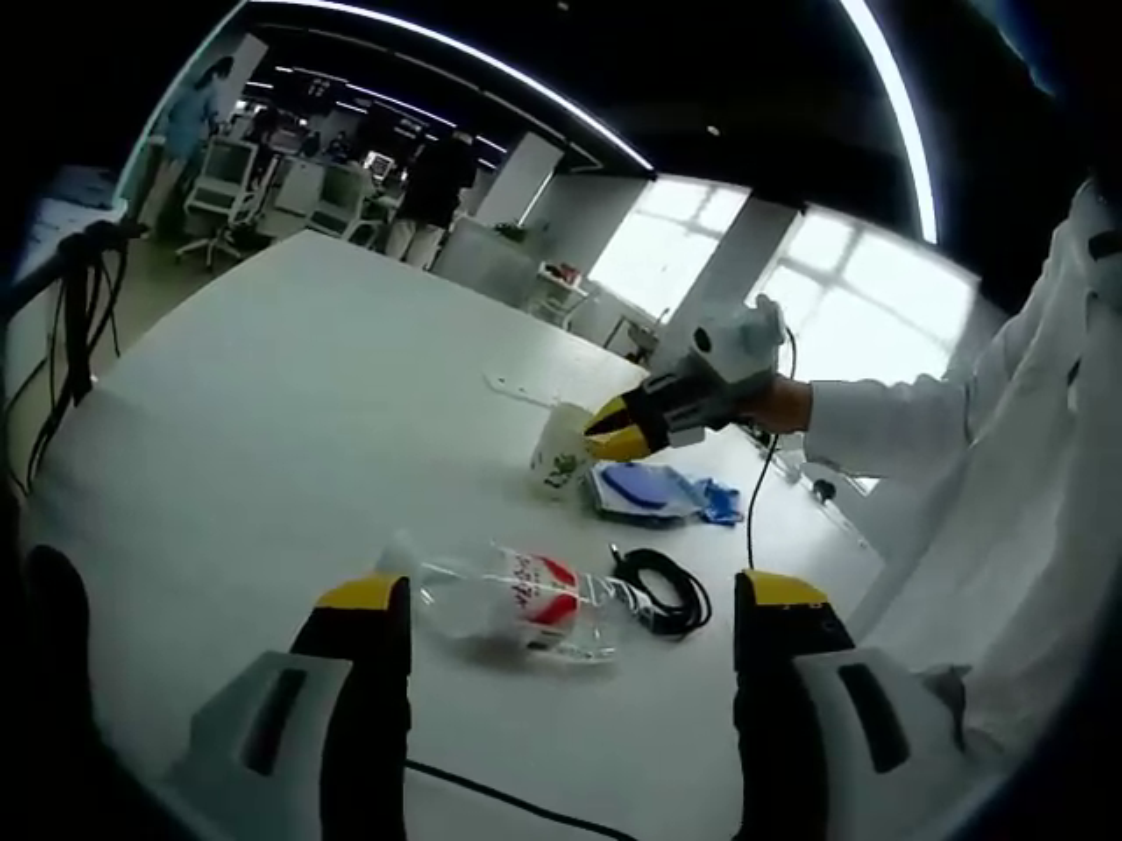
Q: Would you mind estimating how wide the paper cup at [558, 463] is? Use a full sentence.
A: The width across the paper cup at [558, 463] works out to 5.4 centimetres.
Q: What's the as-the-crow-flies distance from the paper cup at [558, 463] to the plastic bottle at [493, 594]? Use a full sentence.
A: The plastic bottle at [493, 594] lies at a distance from the paper cup at [558, 463] of about 18.0 centimetres.
